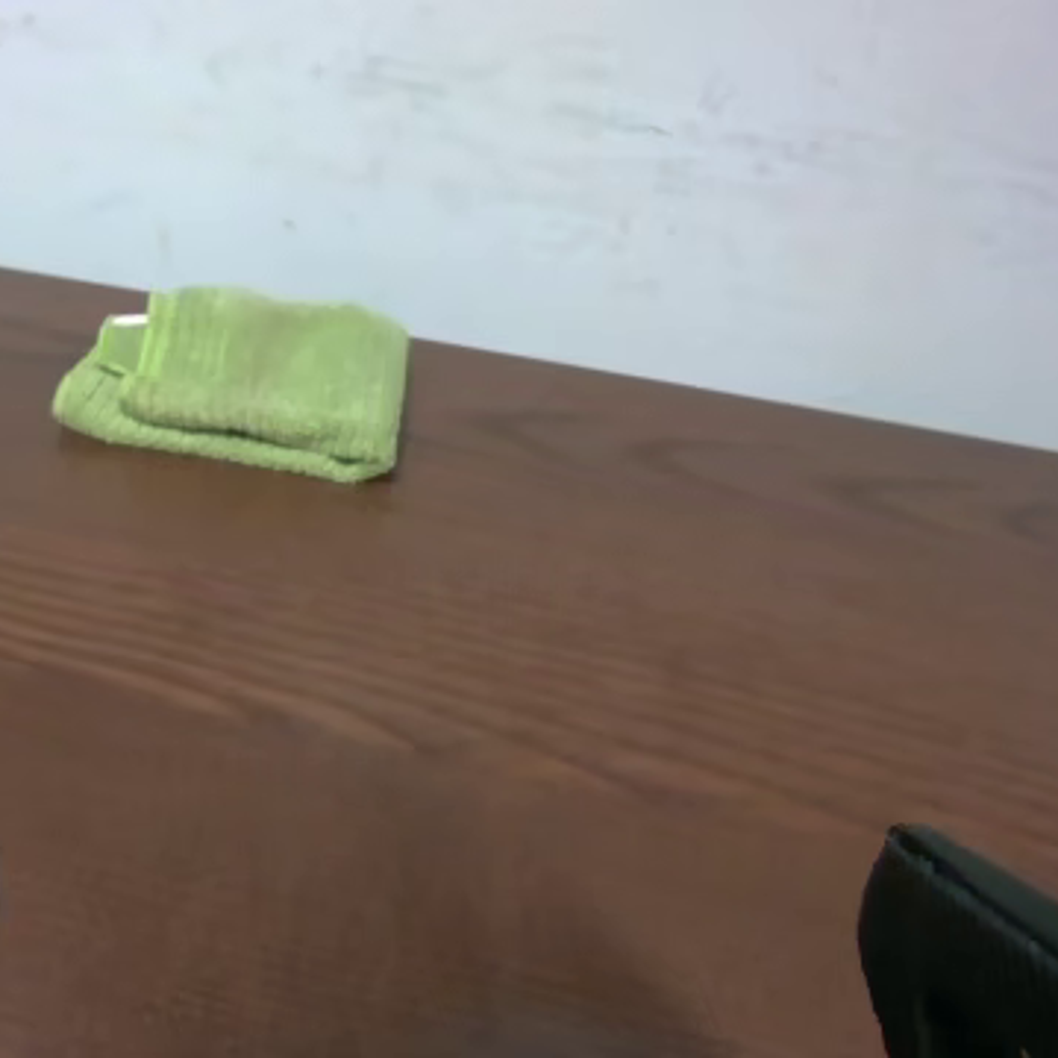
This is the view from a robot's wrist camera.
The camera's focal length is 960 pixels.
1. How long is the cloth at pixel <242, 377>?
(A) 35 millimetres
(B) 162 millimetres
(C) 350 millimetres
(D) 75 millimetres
B
